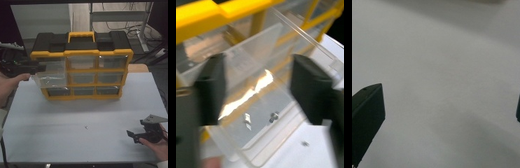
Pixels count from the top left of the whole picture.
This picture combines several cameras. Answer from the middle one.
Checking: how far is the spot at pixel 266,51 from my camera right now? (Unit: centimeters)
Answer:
18.6 cm
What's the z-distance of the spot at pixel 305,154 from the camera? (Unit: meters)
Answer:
0.391 m
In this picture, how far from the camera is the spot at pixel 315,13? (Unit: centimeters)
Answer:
31.0 cm
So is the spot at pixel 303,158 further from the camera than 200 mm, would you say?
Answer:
yes
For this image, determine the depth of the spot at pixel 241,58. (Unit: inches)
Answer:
6.3 in
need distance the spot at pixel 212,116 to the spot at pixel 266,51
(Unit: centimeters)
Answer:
11.9 cm
